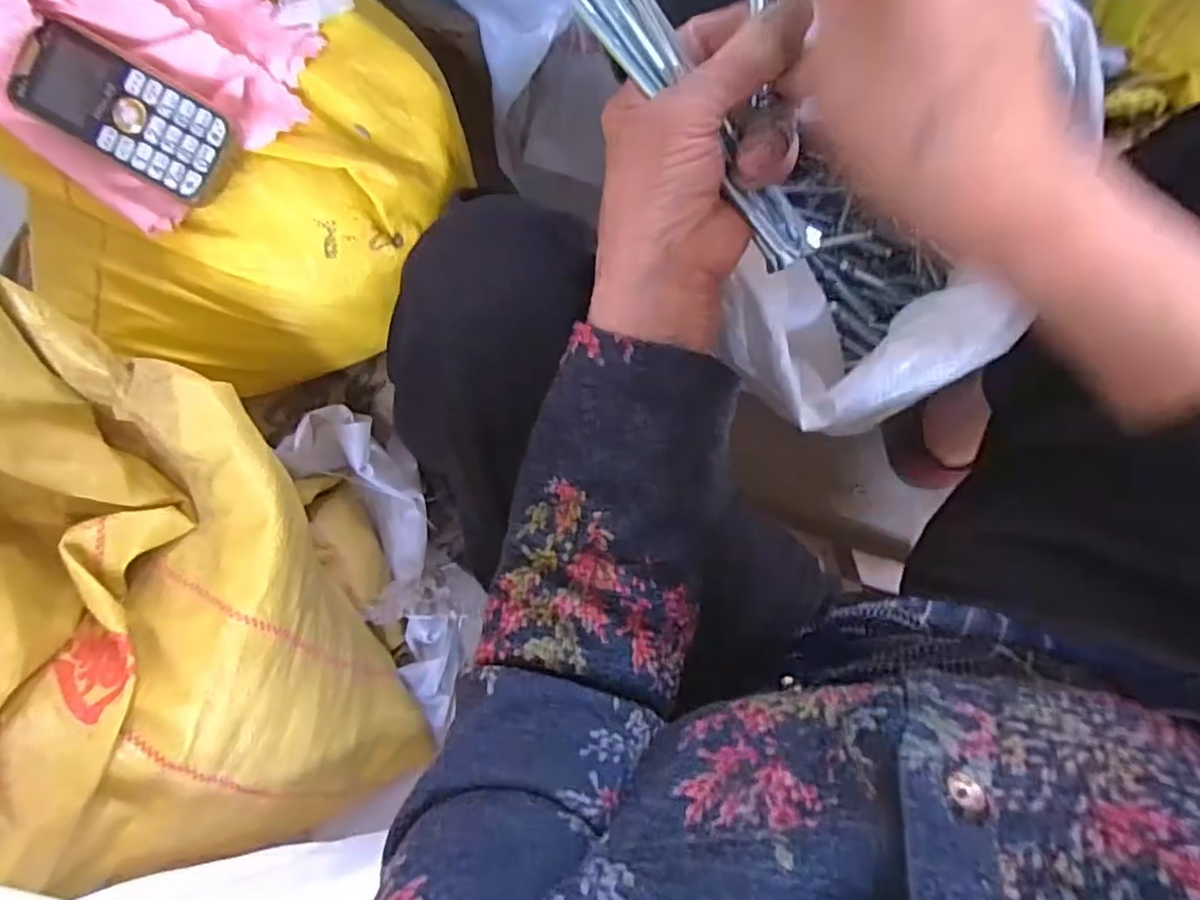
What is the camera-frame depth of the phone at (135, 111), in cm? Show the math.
Edge pixels: (19, 55), (225, 173)
True size parallel to the image plane ≈ 13.9 cm
Size in pixels = √((225 − 19)² + (173 − 55)²) = 237 px
Focal length ≈ 640 px
Depth = focal length × true size / size in pixels = 640 × 13.9 / 237 = 37.5 cm
